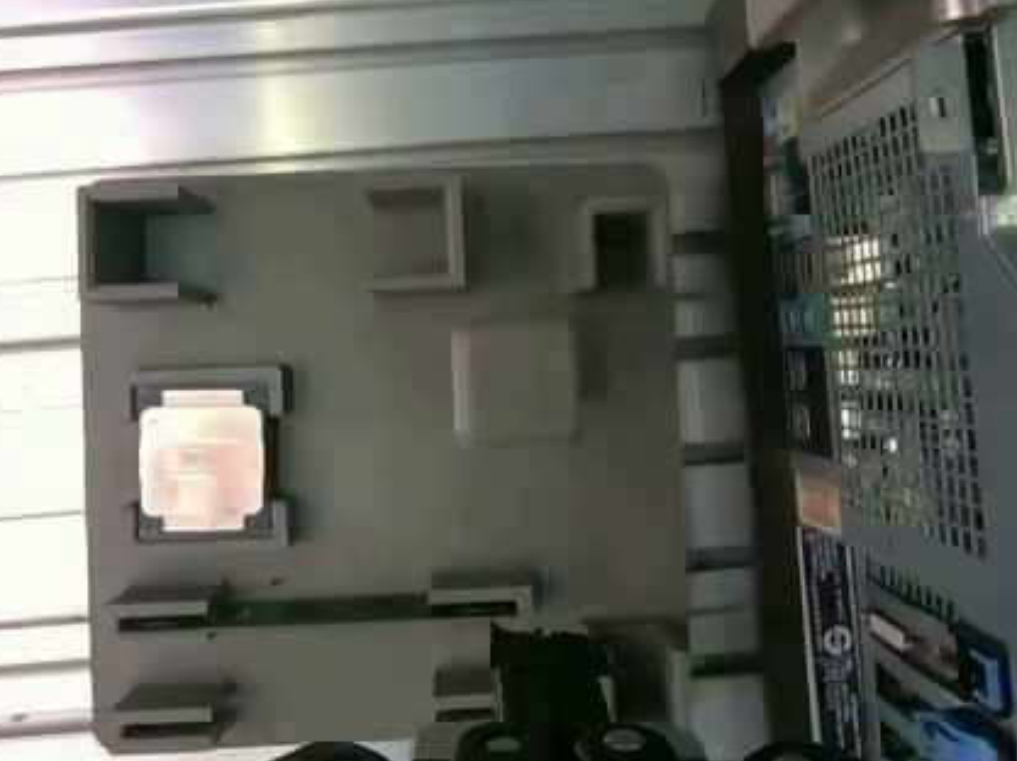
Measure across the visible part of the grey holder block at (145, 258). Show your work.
Actual size ≈ 4.0 cm
Opposite edges: (143, 181), (147, 303)
Size in pixels = √((147 - 143)² + (303 - 181)²) = 122 px
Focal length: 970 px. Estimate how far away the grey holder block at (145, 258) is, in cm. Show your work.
Depth = focal length × actual size / size in pixels = 970 × 4.0 / 122 = 31.8 cm
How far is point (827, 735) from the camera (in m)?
0.342
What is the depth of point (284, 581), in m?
0.349
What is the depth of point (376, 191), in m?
0.323
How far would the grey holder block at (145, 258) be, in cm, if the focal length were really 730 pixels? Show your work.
Depth = focal length × actual size / size in pixels = 730 × 4.0 / 122 = 23.9 cm
